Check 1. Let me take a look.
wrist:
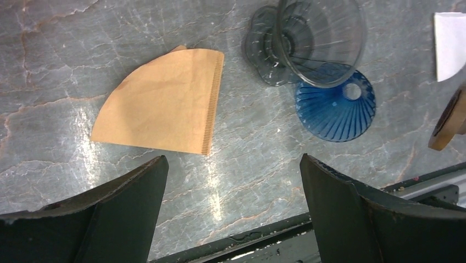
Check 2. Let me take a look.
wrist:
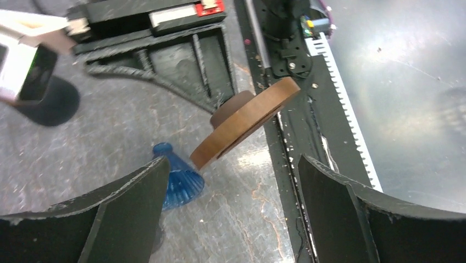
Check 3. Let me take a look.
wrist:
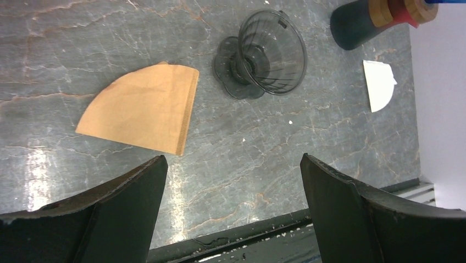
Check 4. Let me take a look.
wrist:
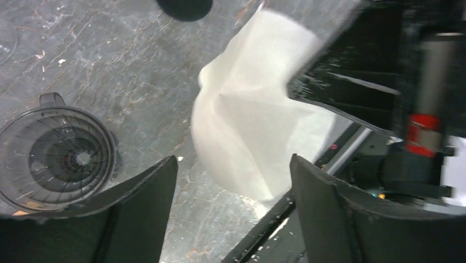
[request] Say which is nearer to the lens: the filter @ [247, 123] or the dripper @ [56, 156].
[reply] filter
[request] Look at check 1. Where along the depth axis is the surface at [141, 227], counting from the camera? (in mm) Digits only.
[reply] 107
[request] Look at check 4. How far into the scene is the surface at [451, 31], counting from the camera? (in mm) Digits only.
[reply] 78
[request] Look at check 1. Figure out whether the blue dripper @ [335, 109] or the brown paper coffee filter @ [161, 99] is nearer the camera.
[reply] brown paper coffee filter
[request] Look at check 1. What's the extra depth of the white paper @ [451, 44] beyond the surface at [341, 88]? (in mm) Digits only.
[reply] 88
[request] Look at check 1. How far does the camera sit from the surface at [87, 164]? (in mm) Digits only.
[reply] 224
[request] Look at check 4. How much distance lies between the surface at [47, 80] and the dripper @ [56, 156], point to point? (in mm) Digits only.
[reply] 106
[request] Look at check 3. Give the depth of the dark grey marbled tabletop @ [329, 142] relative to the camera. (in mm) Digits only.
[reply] 450
